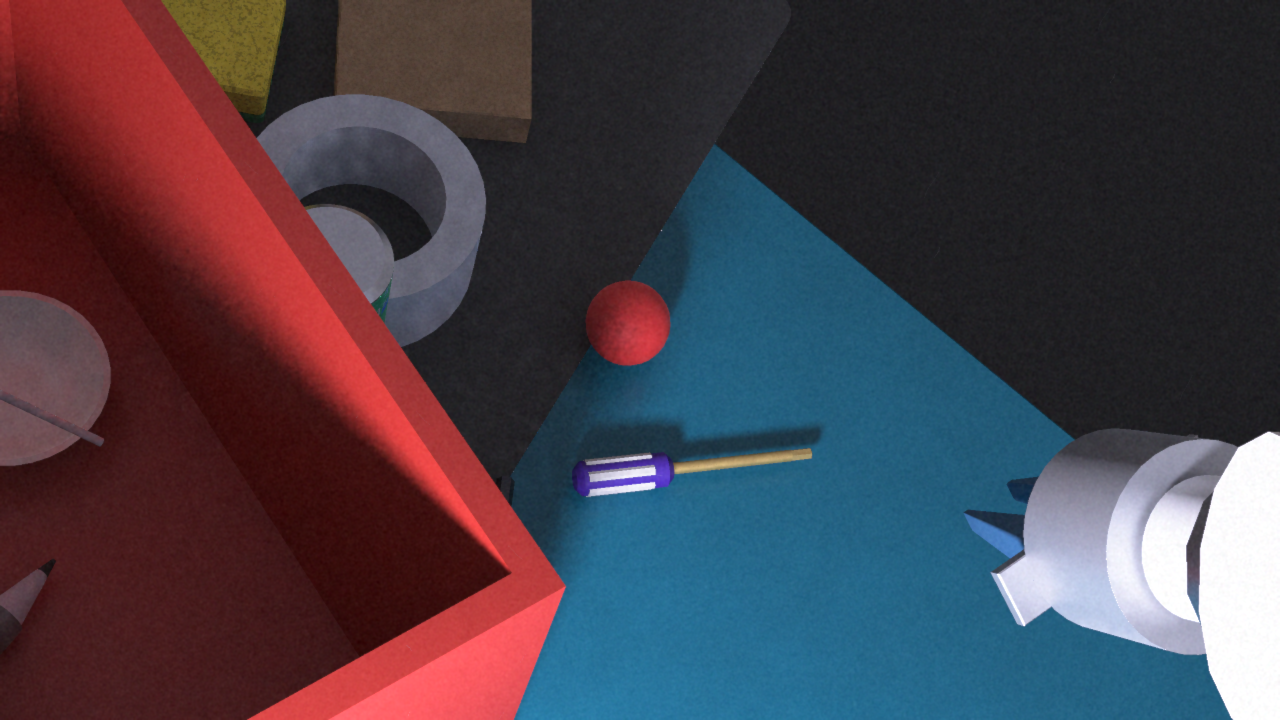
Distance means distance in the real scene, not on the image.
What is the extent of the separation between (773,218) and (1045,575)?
35.0 centimetres

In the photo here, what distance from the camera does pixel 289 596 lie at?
3.142ft

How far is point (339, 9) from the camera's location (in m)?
1.099

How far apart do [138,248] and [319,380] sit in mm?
174

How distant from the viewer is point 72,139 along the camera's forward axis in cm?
97.5

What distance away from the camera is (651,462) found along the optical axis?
1009mm

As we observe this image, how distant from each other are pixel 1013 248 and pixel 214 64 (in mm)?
1140

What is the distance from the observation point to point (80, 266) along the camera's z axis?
3.341 ft

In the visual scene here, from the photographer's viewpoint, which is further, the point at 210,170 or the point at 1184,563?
the point at 210,170

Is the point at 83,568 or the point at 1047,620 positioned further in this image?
the point at 1047,620

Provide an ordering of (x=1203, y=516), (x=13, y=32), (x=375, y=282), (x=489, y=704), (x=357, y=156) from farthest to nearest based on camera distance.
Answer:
(x=357, y=156)
(x=13, y=32)
(x=375, y=282)
(x=489, y=704)
(x=1203, y=516)

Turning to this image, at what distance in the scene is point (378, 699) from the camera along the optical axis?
0.722 m

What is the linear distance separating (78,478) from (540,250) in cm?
24.7

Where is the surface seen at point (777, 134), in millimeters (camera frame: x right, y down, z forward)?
(129, -211, 2073)

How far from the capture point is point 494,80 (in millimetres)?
1091

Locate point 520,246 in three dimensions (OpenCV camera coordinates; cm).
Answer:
(-5.8, -5.5, 107.2)

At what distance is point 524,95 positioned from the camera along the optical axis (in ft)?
3.576
